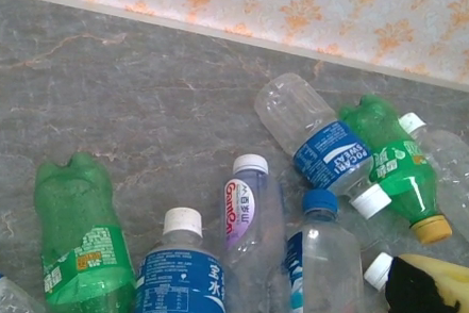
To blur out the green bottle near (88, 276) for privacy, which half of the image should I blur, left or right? Left.
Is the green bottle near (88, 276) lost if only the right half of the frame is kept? Yes.
